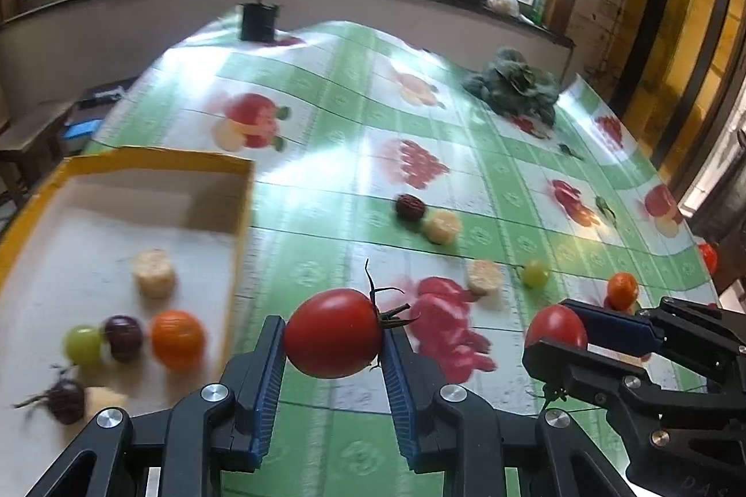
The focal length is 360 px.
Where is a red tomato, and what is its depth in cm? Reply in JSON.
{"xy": [334, 336], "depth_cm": 10.3}
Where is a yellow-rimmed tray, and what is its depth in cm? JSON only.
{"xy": [59, 271], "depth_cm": 21.1}
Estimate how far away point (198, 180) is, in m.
0.274
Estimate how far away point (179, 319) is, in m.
0.181
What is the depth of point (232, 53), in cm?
40.2
